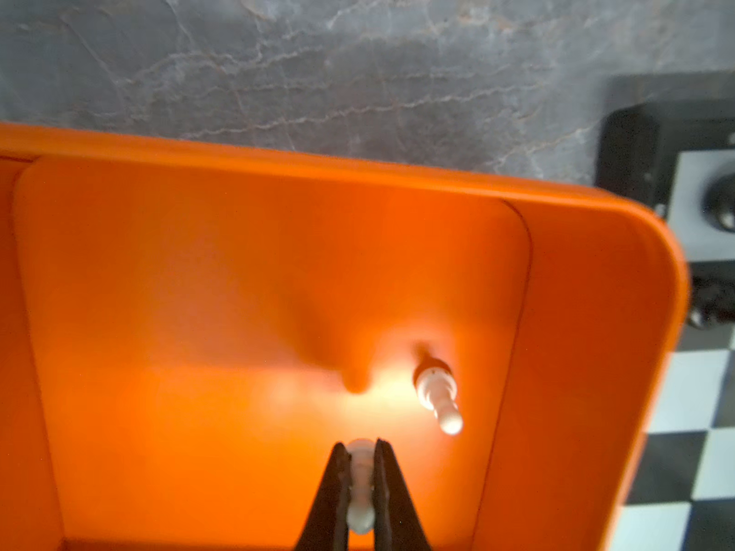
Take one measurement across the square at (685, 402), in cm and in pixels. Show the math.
Real size ≈ 3.2 cm
Edges: (679, 432), (698, 351)
Apparent size = √((698 - 679)² + (432 - 351)²) = 83 px
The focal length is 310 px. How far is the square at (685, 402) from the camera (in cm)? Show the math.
Distance from the camera = focal length · real size / apparent size = 310 · 3.2 / 83 = 12.0 cm
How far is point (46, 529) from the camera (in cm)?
12.6
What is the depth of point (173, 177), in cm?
10.4
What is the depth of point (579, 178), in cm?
11.2
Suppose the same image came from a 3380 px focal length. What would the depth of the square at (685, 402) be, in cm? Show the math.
Distance from the camera = focal length · real size / apparent size = 3380 · 3.2 / 83 = 130.3 cm
